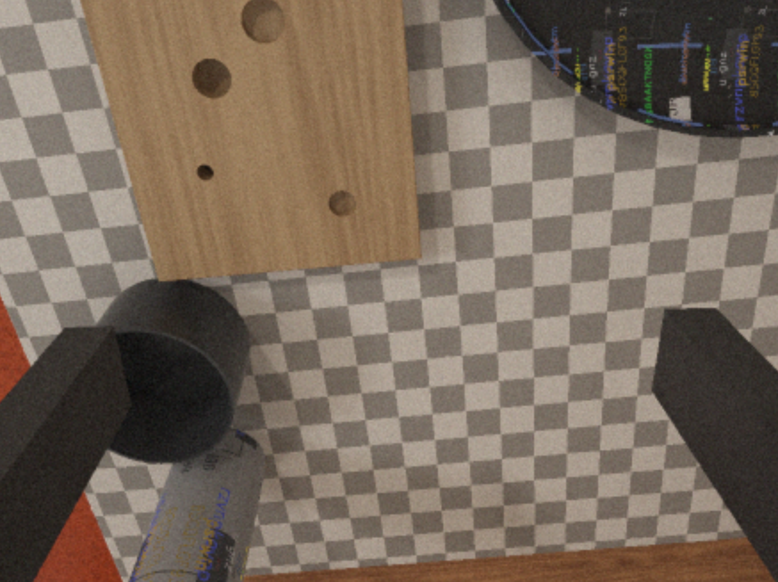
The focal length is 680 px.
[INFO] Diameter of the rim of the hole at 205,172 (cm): 0.8 cm
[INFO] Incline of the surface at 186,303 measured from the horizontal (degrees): 89°
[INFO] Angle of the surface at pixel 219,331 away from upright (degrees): 1°
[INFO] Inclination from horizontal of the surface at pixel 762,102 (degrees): 31°
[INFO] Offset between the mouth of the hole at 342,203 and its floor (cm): 0.6 cm
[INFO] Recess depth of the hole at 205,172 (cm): 1.2 cm
